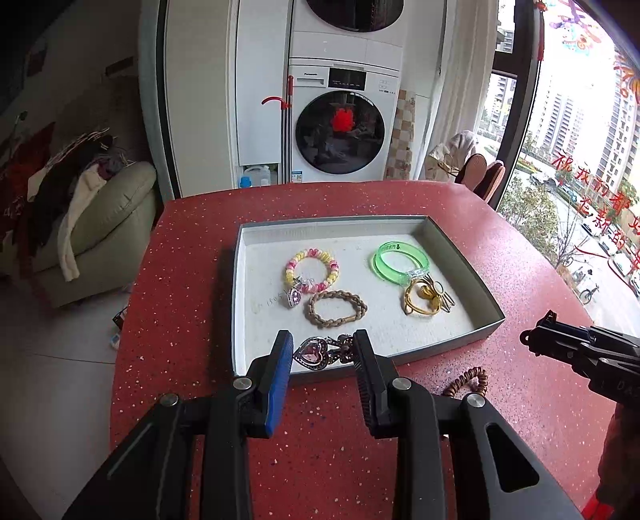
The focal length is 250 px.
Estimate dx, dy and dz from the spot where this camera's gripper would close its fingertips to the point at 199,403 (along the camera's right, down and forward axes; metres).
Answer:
(-0.041, 0.009, -0.063)

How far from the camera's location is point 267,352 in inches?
8.89

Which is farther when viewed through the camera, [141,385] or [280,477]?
[141,385]

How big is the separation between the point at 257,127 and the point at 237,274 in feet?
3.833

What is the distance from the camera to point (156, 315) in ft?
0.807

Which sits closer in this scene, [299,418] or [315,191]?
[299,418]

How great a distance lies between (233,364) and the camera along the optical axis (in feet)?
0.585

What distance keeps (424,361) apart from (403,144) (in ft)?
4.837

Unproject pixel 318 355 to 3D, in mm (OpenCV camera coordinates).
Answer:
(-2, 44, 129)

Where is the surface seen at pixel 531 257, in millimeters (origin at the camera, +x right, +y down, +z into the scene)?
(445, -34, 384)

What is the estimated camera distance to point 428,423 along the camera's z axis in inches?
2.14

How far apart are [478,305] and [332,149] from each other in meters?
1.214

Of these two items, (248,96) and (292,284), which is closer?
(292,284)

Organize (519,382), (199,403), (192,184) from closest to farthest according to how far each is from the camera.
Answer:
(199,403)
(519,382)
(192,184)

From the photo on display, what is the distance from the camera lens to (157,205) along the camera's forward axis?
947 millimetres

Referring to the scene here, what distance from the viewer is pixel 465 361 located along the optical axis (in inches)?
9.01

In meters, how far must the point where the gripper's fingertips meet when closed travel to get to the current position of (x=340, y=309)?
0.138

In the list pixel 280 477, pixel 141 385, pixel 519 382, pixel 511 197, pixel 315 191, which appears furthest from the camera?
pixel 511 197

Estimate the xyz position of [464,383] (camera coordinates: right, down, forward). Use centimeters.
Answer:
(14.2, 11.0, 19.9)

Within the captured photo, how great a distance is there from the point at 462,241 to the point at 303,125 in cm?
106.8

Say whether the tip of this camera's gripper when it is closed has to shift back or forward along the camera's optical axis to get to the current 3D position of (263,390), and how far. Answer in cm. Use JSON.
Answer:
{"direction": "back", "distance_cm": 5.9}

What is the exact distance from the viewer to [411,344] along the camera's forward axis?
241 millimetres

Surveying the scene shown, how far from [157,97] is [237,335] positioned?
1042 mm

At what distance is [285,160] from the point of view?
114.0 cm

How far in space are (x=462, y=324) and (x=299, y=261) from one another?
8.75 inches

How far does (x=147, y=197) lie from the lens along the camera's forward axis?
79.0 cm

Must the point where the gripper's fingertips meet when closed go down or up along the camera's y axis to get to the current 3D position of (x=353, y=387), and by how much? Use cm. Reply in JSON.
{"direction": "down", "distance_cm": 7.0}
